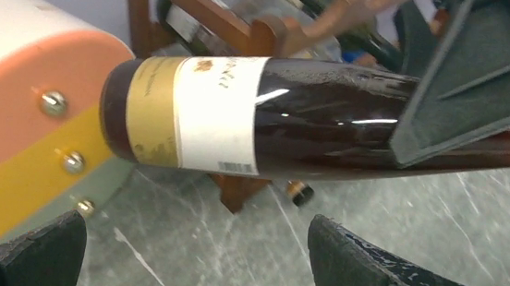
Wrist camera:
Of the wine rack at (273, 37) and the bottle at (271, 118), which would the gripper's fingertips have to travel farther to reach?
the wine rack

If the robot picked up the wine rack at (273, 37), which way would it have to carry it in the image to reach the white tag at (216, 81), down or up?
down

